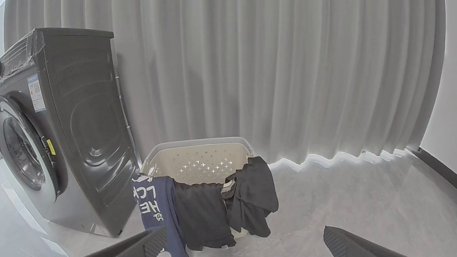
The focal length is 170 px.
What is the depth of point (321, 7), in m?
0.672
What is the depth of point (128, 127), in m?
0.772
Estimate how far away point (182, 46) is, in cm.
82.6
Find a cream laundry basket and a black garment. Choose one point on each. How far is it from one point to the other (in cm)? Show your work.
Cream laundry basket: pixel (200, 160), depth ≈ 73.0 cm
Black garment: pixel (255, 199), depth ≈ 48.3 cm
Offset across the image ≈ 23.3 cm
Depth offset = 73.0 - 48.3 = 24.7 cm
Straight-line distance = √(offset across the image² + depth offset²) = √(23.3² + 24.7²) = 34.0 cm
